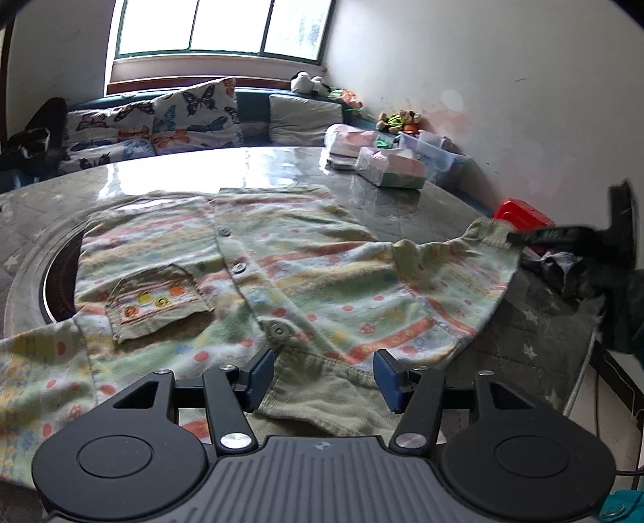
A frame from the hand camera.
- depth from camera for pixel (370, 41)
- 1.984 meters.
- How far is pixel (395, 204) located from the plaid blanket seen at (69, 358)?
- Not in this picture.
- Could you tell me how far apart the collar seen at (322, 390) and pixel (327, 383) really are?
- 0.007 meters.
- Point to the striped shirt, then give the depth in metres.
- (282, 274), 0.270 meters
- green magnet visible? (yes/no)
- No.
